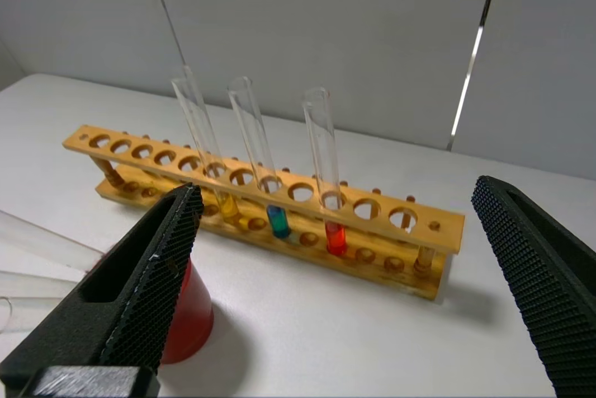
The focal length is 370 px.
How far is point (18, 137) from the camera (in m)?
0.56
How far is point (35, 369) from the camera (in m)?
0.06
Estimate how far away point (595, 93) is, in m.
0.35
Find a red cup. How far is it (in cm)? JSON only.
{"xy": [191, 325], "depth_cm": 28.9}
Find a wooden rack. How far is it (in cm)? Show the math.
Location: (159, 165)
Edges: (67, 139), (446, 256)
Size in pixels = sqrt((446 - 67)^2 + (256 - 139)^2) = 397 px
Actual size ≈ 41.6 cm
Distance = focal length * actual size / size in pixels = 370 * 41.6 / 397 = 38.8 cm
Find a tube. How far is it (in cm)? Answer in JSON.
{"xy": [243, 101], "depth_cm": 24.7}
